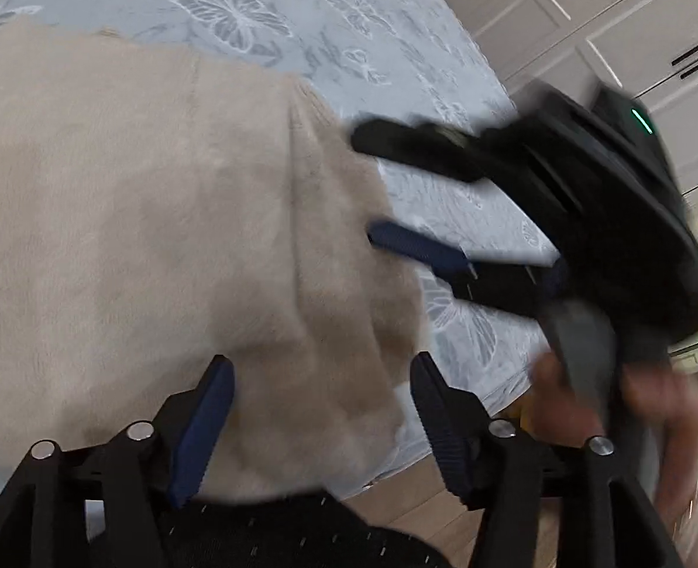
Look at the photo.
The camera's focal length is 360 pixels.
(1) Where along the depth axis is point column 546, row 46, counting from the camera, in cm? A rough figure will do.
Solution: around 114 cm
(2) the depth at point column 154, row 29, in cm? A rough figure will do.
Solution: around 22 cm
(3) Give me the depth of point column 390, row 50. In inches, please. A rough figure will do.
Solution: around 18 in
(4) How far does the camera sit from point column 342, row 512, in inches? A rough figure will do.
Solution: around 6 in
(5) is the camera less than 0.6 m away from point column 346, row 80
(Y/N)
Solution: Y
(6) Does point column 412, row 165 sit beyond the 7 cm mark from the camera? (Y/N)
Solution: Y
